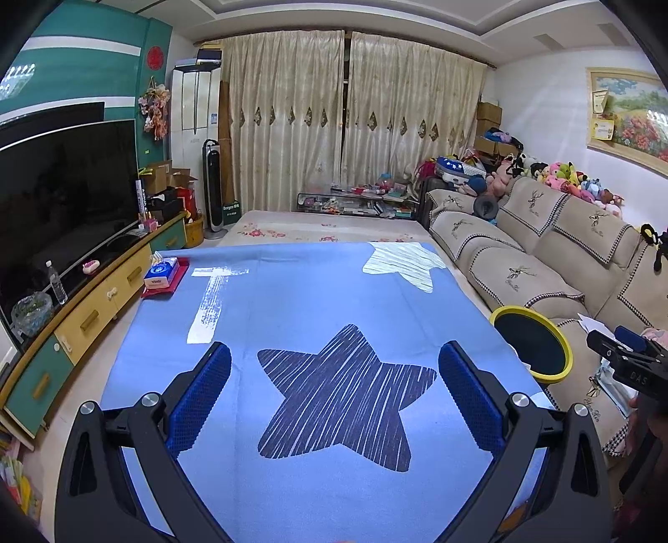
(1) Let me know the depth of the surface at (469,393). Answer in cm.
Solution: About 7.7 cm.
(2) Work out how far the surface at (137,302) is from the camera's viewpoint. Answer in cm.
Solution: About 136.0 cm.
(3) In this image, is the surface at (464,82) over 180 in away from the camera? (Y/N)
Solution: N.
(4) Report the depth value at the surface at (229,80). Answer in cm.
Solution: About 207.6 cm.
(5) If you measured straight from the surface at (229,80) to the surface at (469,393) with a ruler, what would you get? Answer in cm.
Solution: About 320.7 cm.
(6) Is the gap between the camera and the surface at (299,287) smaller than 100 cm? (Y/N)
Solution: Y.
